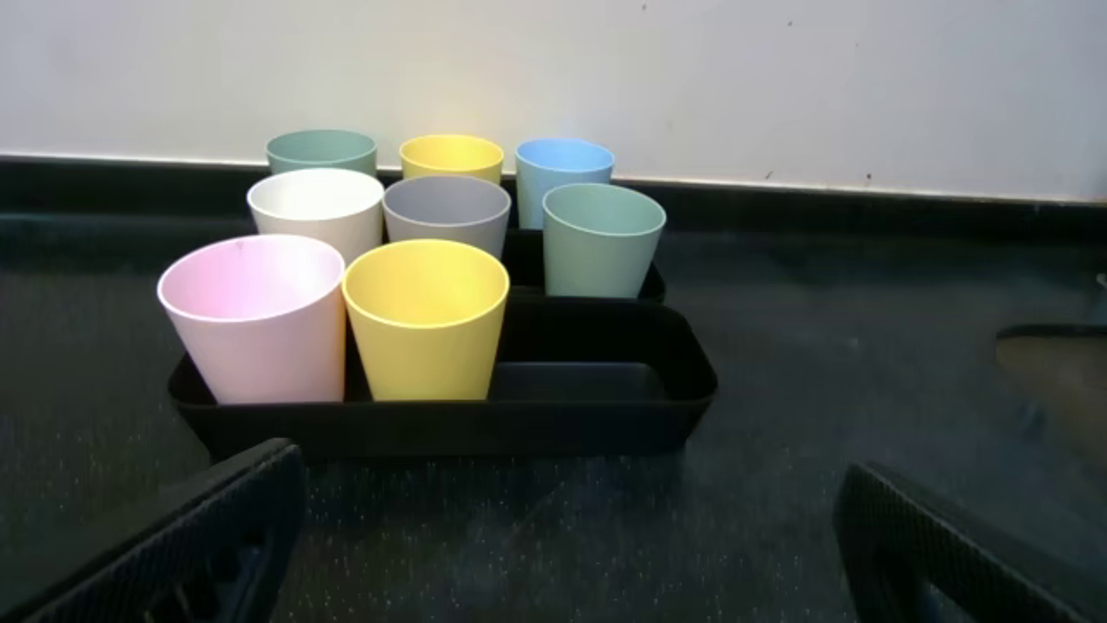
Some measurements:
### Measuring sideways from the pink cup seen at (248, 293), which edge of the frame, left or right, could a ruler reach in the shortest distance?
Left

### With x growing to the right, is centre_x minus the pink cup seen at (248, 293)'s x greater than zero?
Yes

